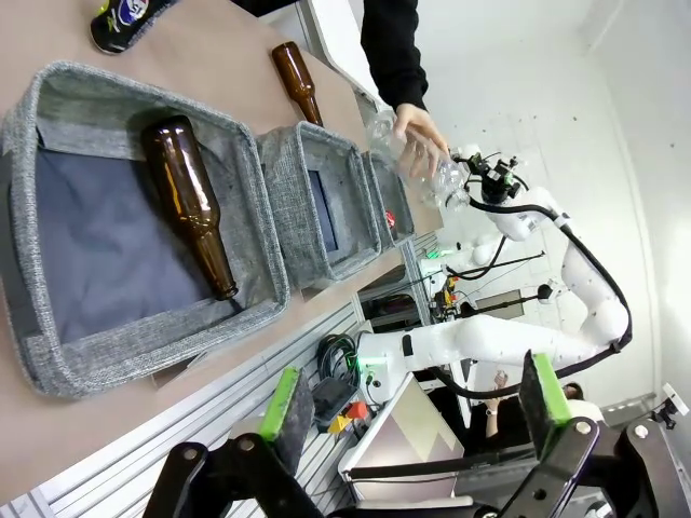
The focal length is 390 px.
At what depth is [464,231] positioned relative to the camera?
3.484 m

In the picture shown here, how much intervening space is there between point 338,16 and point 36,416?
5.012ft

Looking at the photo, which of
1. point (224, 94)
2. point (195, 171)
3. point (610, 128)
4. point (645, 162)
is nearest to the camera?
point (195, 171)

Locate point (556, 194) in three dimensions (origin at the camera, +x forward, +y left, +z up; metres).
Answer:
(3.097, -1.872, 0.623)

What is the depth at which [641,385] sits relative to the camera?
122.81 inches

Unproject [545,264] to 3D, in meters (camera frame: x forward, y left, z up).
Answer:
(3.223, -1.805, 0.000)

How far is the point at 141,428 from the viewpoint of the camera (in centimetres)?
42.5

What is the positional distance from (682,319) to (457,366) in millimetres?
2296

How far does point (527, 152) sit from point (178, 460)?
11.803 feet

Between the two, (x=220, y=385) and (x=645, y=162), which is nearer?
(x=220, y=385)

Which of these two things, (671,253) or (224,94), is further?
(671,253)

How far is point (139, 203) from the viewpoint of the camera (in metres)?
0.346

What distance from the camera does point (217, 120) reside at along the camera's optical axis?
387mm

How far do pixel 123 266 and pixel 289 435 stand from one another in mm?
282

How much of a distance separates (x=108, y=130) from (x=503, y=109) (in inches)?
135.90

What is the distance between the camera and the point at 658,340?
2995 mm

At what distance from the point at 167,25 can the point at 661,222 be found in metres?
3.544

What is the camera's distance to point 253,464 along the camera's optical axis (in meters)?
0.088

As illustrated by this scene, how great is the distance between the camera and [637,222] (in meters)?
2.837

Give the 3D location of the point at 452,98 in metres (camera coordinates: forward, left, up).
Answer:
(3.230, -0.967, 1.501)

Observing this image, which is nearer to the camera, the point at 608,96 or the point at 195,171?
the point at 195,171

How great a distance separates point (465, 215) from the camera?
11.315ft

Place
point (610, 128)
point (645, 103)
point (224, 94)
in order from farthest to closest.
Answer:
point (610, 128)
point (645, 103)
point (224, 94)
